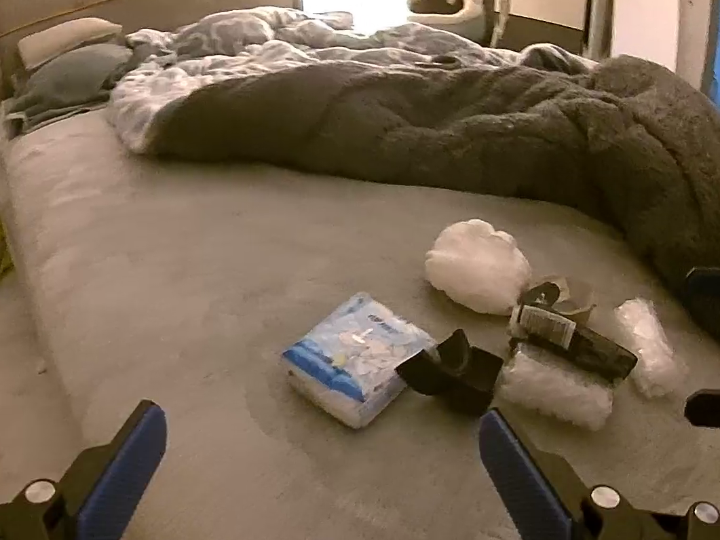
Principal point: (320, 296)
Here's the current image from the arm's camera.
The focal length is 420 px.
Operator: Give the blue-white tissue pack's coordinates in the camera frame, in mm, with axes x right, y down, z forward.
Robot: (20, 34, 211)
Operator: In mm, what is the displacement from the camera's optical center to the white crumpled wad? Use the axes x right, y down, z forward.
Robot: (102, -16, 252)
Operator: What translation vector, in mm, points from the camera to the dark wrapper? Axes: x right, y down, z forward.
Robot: (123, 21, 177)
